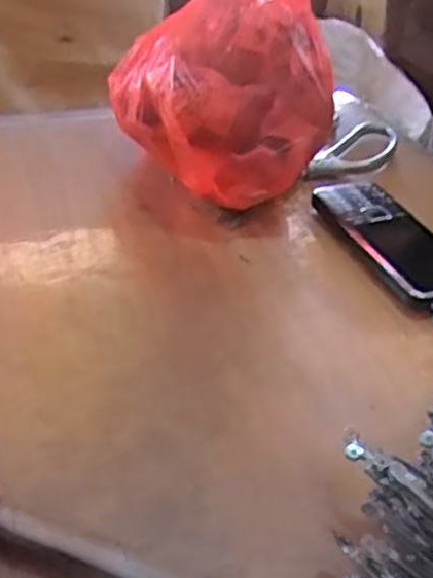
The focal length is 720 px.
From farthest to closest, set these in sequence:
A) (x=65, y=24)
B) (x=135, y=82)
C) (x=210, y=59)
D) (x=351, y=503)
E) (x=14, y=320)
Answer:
1. (x=65, y=24)
2. (x=135, y=82)
3. (x=210, y=59)
4. (x=14, y=320)
5. (x=351, y=503)

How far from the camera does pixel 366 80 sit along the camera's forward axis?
2.927 ft

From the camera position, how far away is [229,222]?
1.575ft

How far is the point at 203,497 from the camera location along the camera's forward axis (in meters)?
0.310

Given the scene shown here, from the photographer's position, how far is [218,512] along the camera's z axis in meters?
0.305

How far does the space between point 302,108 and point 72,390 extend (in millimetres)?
229

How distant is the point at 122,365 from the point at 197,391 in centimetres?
4.1

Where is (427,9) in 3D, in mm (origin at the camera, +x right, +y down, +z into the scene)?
(225, -298, 773)

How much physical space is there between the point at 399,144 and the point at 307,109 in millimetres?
159

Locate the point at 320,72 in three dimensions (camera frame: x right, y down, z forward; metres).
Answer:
(0.065, -0.137, 0.455)

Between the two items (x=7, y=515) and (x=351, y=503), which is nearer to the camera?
(x=7, y=515)

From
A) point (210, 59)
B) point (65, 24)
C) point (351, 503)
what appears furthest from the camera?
point (65, 24)

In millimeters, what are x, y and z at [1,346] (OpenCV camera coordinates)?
(-111, 29, 366)

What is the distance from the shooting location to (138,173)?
0.513 m

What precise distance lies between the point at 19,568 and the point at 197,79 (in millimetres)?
290

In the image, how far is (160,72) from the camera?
44.3 cm

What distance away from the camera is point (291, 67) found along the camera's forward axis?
44.4 centimetres

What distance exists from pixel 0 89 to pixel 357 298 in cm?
67.6

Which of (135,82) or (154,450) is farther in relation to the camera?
(135,82)

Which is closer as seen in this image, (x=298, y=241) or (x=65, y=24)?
(x=298, y=241)

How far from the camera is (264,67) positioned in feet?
1.450

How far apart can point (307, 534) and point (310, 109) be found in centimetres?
26.6

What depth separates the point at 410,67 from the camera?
82.9 cm
